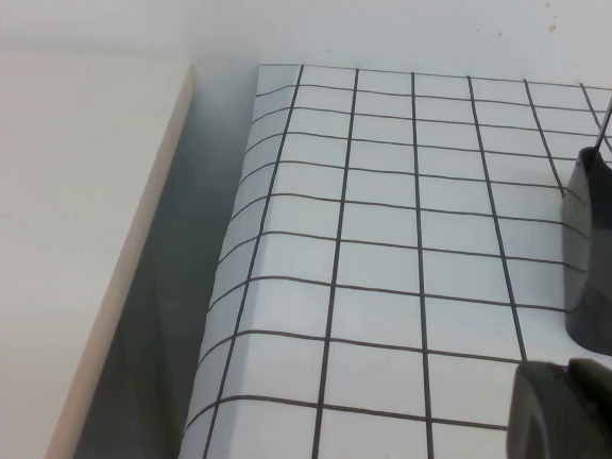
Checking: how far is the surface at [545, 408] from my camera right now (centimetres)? 9
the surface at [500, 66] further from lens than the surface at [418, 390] Yep.
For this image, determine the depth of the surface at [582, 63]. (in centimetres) 62
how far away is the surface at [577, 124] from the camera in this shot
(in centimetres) 56
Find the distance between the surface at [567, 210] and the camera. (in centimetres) 44
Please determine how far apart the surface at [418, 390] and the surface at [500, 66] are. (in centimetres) 41
